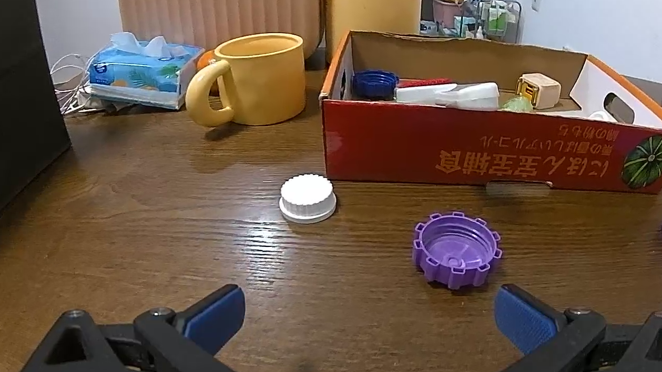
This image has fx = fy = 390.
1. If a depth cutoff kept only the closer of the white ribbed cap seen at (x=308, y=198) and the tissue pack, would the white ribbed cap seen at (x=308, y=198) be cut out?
no
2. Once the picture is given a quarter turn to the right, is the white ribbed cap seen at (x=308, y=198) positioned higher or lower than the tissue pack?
lower
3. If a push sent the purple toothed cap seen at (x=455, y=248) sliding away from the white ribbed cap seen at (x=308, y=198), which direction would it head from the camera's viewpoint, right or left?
right
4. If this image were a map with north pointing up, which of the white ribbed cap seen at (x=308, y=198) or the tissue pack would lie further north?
the tissue pack
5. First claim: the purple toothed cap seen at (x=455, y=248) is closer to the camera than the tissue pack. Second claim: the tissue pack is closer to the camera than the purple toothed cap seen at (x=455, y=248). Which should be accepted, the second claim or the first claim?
the first claim
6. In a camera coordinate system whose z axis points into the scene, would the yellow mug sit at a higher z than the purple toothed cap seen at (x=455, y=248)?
yes
